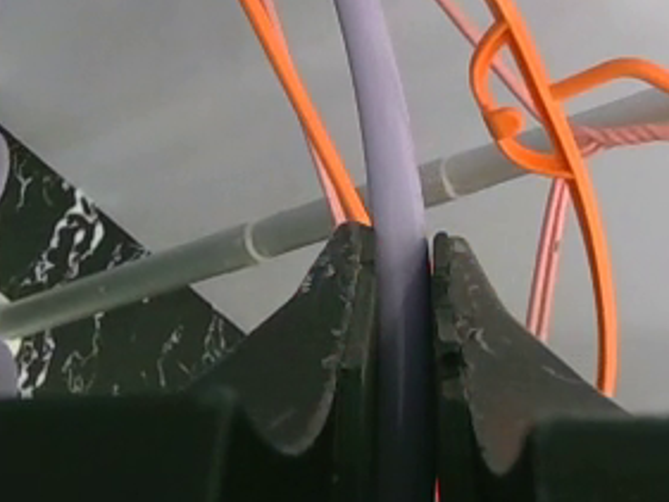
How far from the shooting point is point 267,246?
0.507 meters

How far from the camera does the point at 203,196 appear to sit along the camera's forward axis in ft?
2.510

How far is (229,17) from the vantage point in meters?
0.614

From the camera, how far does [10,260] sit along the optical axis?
2.324ft

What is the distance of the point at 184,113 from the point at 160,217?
0.131m

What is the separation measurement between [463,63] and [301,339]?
53.3 centimetres

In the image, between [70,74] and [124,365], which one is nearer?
[70,74]

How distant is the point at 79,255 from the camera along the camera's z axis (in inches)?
30.04

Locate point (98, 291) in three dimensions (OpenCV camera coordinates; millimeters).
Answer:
(-139, 23, 575)

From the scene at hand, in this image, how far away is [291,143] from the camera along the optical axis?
0.701 m

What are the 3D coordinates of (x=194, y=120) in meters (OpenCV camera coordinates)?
(-0.103, -0.098, 0.697)

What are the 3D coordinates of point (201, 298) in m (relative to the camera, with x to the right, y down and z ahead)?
(-0.119, 0.041, 0.869)

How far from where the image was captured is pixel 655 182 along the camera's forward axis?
67.1cm

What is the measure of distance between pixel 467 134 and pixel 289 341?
576 mm

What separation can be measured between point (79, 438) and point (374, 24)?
4.44 inches

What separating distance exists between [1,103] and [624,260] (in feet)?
1.651

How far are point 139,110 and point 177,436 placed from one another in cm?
68.2

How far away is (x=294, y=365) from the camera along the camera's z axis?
9.8 centimetres

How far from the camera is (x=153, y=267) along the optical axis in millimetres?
551
